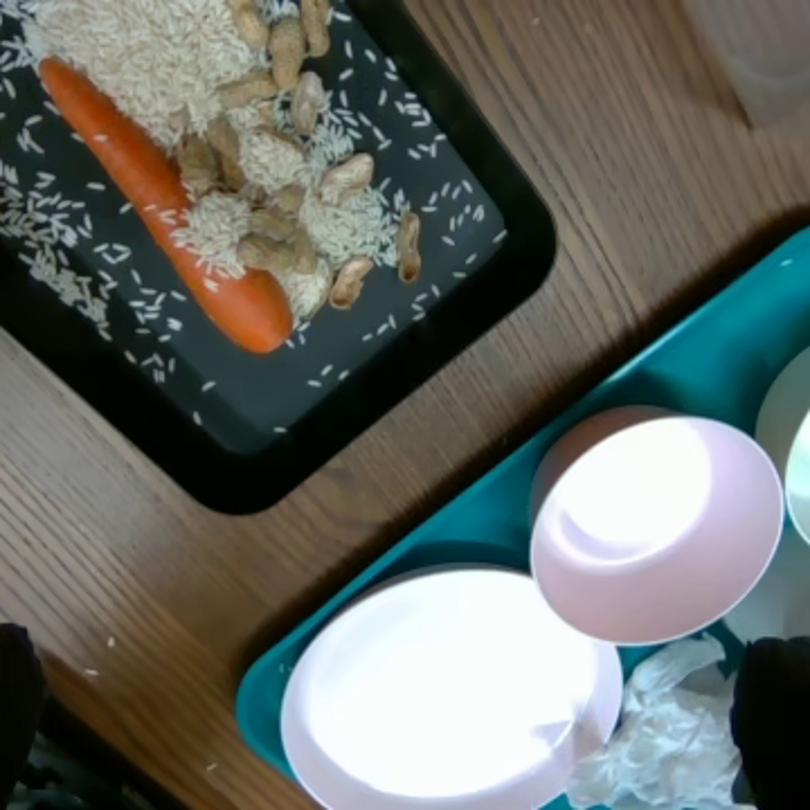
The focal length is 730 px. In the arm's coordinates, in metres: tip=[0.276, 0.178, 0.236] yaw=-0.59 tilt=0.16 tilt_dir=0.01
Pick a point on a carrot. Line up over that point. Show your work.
Carrot: at (248, 311)
Going straight down, the gripper lands at: (314, 290)
Error right in the image ≈ -0.027 m
Error up in the image ≈ -0.004 m
Image right, in the arm's axes = (cos(yaw), sin(yaw)) = (cos(-0.59), sin(-0.59)) = (0.831, -0.556)
Image up, in the arm's axes = (-sin(yaw), cos(yaw)) = (0.556, 0.831)
Move = error right * image right + error up * image up = -0.027 * (0.831, -0.556) + (-0.004) * (0.556, 0.831) = (-0.025, 0.012) m
Goal = tip + move = (0.276, 0.178) + (-0.025, 0.012) = (0.251, 0.190) m
Length of the move = sqrt((-0.025)^2 + 0.012^2) = 0.028 m
Lined up before the move (within 0.02 m)? 0.028 >= 0.02, so no
